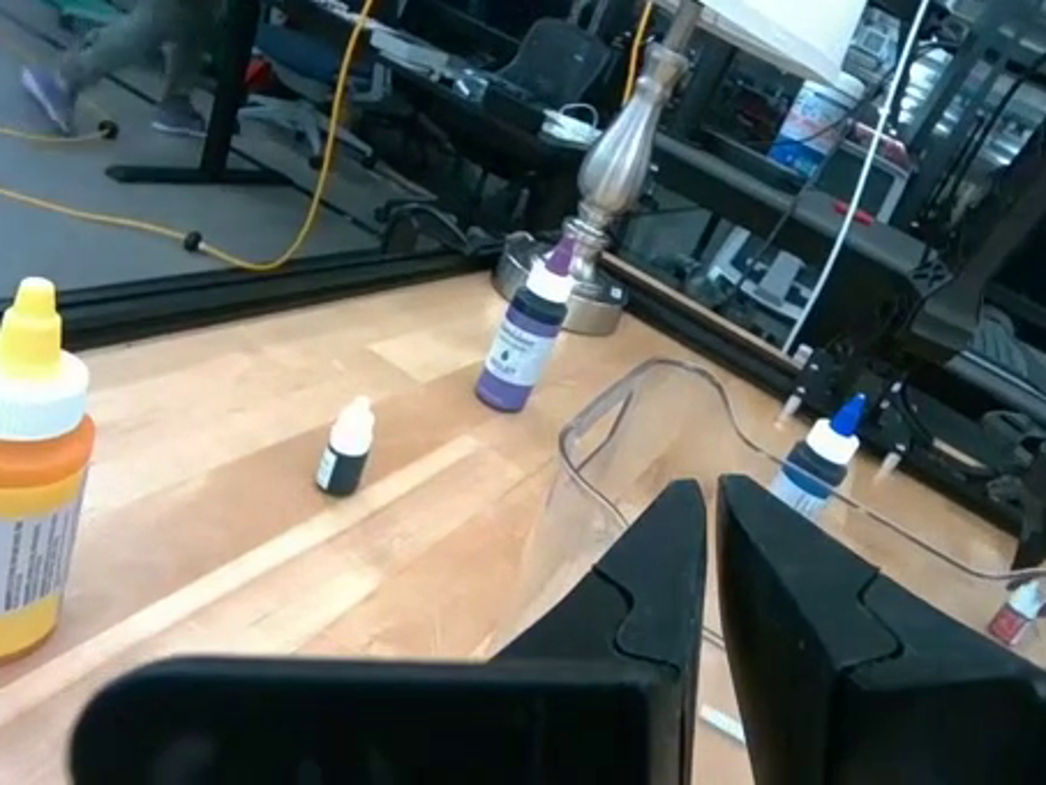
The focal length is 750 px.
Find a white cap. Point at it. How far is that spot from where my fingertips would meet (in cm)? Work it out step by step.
Where the fingertips would meet: pixel (690, 508), depth ≈ 11.0 cm
White cap: pixel (349, 439), depth ≈ 34.5 cm
Forward = object depth − fingertip depth = 34.5 − 11.0 = 23.5 cm
Right of the fingertips ≈ -13.6 cm
Down from the fingertips ≈ 0.9 cm
Total distance = √(forward² + right² + down²) = √(23.5² + (-13.6)² + 0.9²) = 27.2 cm
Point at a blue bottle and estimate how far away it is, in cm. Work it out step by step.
Pixel: (529, 331)
Edges: (496, 406), (569, 239)
Span in pixels = √((569 − 496)² + (406 − 239)²) = 182 px
Actual span ≈ 11.8 cm
Depth = focal length × actual span ÷ span in pixels = 750 × 11.8 ÷ 182 = 48.6 cm
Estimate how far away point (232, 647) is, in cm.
26.2
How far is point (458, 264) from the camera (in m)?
0.673
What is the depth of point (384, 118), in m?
3.275
